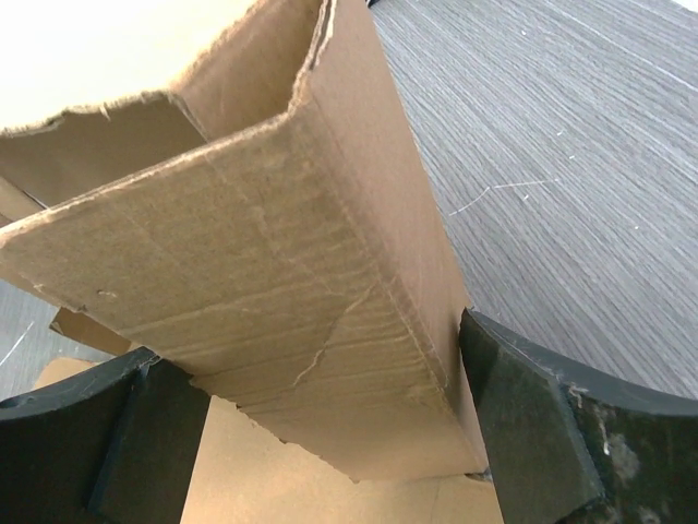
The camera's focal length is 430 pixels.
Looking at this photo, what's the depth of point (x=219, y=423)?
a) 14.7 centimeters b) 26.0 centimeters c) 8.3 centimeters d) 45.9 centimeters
b
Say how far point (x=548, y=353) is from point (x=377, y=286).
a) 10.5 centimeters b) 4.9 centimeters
b
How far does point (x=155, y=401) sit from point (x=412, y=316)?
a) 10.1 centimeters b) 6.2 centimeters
b
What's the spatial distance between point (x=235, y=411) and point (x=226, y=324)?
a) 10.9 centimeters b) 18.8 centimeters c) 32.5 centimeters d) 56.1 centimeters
b
